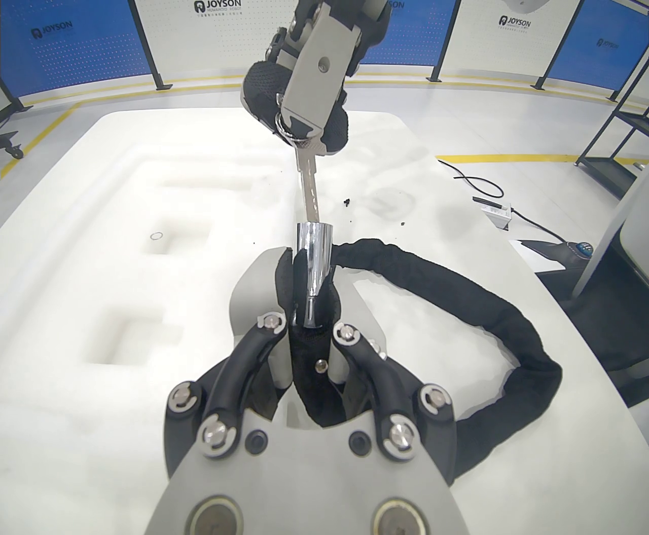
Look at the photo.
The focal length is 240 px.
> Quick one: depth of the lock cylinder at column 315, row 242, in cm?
Estimated at 11.7 centimeters.
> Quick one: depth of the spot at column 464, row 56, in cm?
Estimated at 266.8 centimeters.
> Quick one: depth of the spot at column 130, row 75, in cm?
Estimated at 229.4 centimeters.
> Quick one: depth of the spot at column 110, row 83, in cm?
Estimated at 232.7 centimeters.
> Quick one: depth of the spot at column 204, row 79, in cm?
Estimated at 256.8 centimeters.
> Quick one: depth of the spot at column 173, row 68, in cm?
Estimated at 235.2 centimeters.
